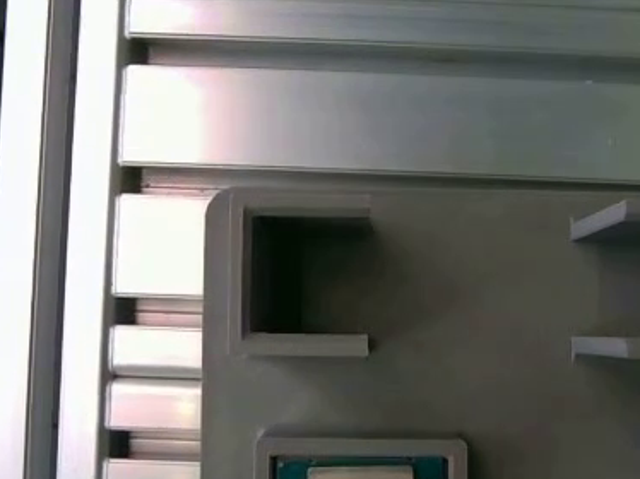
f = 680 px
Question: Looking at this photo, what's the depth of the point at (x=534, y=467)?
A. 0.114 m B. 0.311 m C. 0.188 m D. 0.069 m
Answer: C

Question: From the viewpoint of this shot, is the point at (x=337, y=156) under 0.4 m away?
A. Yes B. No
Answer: A

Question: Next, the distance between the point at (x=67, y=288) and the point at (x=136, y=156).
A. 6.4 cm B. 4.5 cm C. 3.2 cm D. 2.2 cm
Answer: B

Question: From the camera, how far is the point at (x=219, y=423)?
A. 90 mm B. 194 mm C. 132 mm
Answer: B

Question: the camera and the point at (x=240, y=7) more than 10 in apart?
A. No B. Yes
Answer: A

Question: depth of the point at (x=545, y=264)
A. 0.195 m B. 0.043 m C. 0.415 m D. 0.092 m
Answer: A

